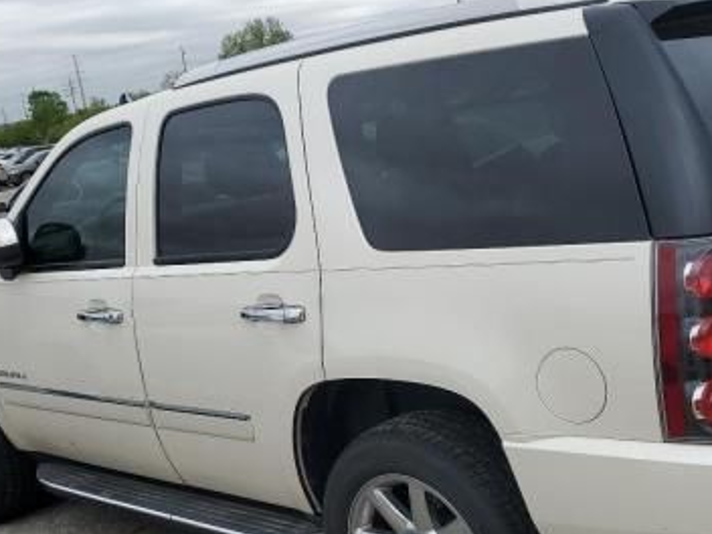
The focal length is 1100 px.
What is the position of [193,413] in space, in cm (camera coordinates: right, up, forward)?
(-56, -51, 382)

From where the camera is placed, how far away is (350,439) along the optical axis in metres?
3.67

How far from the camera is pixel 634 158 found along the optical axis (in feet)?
8.65

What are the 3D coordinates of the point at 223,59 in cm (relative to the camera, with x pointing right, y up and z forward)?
(-48, 75, 410)

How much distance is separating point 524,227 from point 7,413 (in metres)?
2.92

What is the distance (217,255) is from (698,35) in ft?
5.51

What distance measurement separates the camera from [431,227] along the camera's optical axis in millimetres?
3028

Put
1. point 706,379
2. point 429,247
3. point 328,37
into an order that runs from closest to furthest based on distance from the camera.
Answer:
point 706,379
point 429,247
point 328,37

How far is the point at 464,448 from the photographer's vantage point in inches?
118

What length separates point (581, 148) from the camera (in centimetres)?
274

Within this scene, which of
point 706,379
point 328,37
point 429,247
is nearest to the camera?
point 706,379

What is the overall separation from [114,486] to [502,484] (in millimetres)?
2006

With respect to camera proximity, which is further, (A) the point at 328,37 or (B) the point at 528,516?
(A) the point at 328,37

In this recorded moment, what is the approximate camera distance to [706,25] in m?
2.90

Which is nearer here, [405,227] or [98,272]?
[405,227]

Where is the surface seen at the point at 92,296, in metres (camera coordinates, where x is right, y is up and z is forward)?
(-0.98, -0.11, 4.17)

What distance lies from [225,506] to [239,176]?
118cm

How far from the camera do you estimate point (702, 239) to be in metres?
2.54

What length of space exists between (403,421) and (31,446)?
234 cm

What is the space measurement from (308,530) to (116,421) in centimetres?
103

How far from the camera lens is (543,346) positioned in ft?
8.98

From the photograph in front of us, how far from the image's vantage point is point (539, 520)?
2811mm

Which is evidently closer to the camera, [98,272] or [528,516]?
[528,516]
